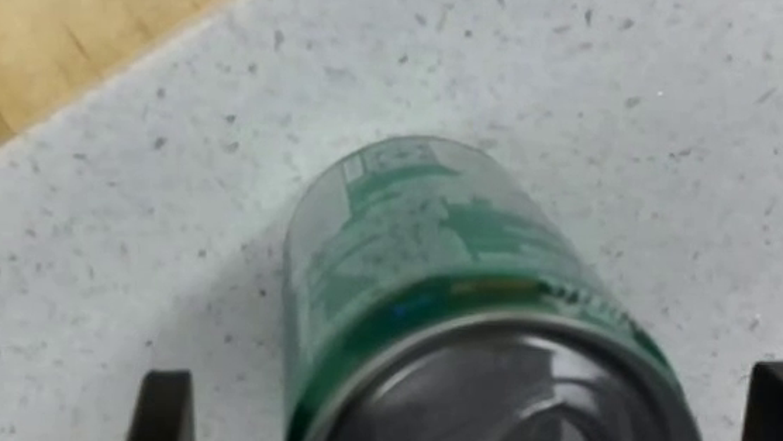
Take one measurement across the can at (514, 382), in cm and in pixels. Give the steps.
Physical size: about 5.2 cm
Edge pixels: (285, 384), (677, 381)
Size in the image = sqrt((677 - 285)^2 + (384 - 381)^2) = 392 px
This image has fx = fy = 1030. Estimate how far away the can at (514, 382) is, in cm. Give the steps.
Distance = focal length * physical size / size in the image = 1030 * 5.2 / 392 = 13.7 cm
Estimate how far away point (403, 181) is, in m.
0.19
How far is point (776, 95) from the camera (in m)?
0.22
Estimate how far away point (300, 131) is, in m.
0.22
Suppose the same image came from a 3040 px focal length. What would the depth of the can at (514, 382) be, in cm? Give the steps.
Distance = focal length * physical size / size in the image = 3040 * 5.2 / 392 = 40.3 cm
